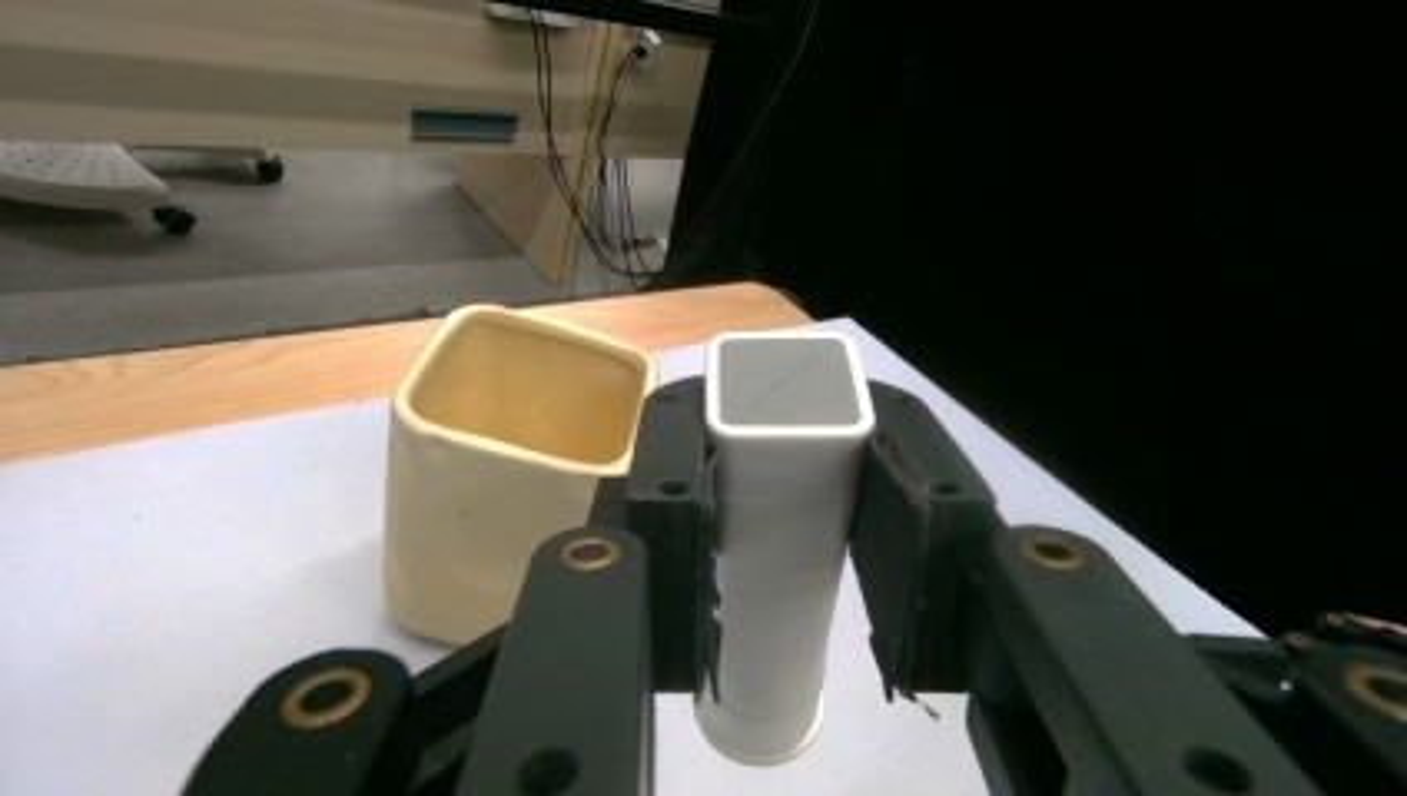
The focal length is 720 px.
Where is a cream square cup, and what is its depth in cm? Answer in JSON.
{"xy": [519, 393], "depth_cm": 28.6}
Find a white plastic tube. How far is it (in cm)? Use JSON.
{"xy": [788, 409], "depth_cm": 9.6}
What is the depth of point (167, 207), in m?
1.408
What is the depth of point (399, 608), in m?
0.260
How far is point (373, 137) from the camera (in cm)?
126.0
